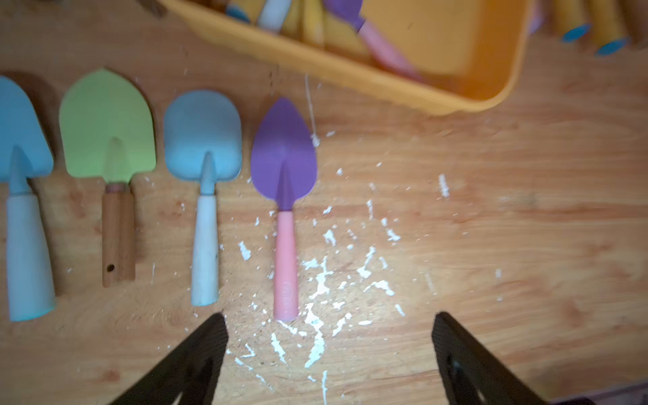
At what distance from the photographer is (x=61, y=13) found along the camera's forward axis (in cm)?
21.8

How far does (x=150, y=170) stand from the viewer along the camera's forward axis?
0.23m

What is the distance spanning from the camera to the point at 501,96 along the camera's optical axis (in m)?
0.23

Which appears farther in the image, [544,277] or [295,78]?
[544,277]

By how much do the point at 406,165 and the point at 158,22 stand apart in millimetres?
309

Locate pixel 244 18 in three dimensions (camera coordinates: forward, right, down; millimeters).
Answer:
(207, -76, -152)

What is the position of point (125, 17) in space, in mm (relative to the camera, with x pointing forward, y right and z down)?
(228, -204, -167)

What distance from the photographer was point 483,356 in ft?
0.23

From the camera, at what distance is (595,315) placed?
350 mm

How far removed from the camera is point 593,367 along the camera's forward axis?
0.35 m

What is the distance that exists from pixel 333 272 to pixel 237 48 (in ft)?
0.84

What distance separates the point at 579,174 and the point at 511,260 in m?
0.17

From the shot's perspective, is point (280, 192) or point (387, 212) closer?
point (280, 192)

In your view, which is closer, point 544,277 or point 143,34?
point 143,34

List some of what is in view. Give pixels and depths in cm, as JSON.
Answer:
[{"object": "purple pointed shovel", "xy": [284, 164], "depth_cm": 24.5}]

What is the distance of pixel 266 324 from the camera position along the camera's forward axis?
26.1 centimetres

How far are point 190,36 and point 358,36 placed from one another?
0.602 ft

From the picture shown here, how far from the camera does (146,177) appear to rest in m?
0.24
